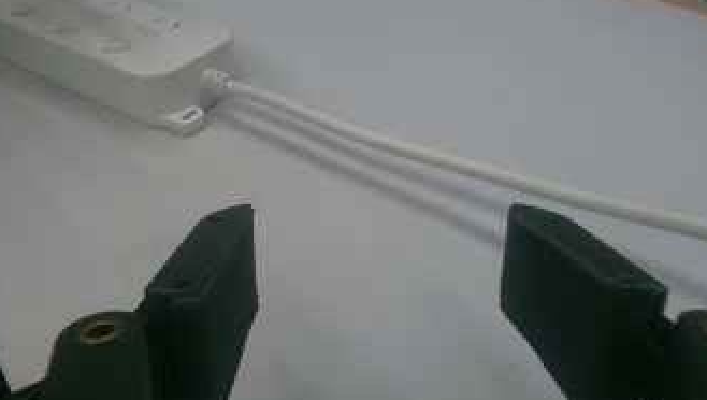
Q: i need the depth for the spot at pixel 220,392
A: approximately 7.0 centimetres
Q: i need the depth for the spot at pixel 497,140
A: approximately 25.5 centimetres
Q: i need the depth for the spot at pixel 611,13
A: approximately 38.7 centimetres
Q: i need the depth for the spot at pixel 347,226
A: approximately 20.4 centimetres
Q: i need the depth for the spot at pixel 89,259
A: approximately 18.3 centimetres
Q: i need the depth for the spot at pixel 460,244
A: approximately 20.0 centimetres
